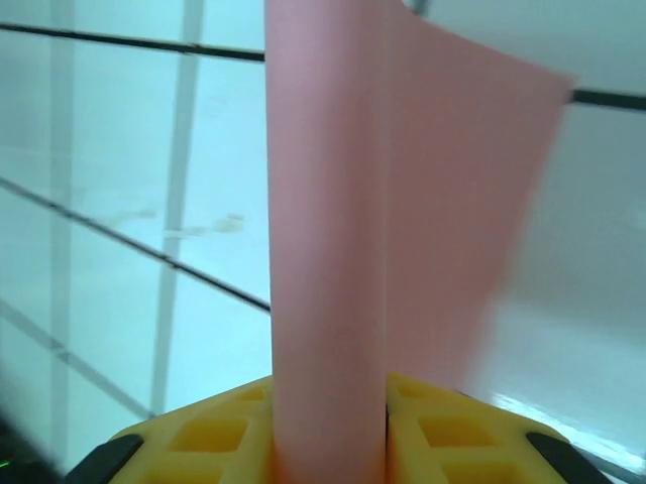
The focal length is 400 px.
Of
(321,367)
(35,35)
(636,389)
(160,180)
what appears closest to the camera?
(321,367)

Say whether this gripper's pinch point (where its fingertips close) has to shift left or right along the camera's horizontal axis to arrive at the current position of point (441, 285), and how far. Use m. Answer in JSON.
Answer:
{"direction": "right", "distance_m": 0.038}

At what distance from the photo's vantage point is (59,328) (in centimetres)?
27.3

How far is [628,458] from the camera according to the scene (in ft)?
0.377

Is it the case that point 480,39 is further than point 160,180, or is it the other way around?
point 160,180

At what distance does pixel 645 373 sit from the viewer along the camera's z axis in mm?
110

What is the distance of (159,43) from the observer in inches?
7.19

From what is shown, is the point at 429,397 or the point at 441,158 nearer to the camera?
the point at 429,397

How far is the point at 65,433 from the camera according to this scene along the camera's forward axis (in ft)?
0.962

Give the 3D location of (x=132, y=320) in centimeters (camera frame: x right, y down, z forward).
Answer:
(-10.9, 4.2, 22.7)

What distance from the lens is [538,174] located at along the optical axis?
0.115 m

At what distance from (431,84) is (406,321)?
0.264ft

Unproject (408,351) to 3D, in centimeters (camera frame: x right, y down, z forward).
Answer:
(3.1, 3.8, 14.4)

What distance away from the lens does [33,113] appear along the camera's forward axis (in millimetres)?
246

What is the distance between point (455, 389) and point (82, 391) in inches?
9.99

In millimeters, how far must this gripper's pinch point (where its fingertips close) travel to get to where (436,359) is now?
60

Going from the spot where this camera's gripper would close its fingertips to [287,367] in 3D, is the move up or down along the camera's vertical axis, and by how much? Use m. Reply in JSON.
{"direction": "up", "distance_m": 0.016}

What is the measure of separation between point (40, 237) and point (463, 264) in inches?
10.73

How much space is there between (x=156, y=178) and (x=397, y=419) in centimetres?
17.3

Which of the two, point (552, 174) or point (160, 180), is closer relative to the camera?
point (552, 174)

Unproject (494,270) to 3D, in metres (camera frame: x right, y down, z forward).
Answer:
(0.054, 0.008, 0.126)

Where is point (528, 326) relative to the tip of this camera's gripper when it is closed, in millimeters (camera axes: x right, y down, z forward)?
(62, -10, 30)

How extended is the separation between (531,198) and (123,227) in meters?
0.198

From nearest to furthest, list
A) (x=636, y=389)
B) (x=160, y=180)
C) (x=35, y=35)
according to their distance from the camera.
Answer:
(x=636, y=389) < (x=160, y=180) < (x=35, y=35)

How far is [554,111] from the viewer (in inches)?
4.36

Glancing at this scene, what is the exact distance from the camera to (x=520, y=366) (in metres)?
0.126

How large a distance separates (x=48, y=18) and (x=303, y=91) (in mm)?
251
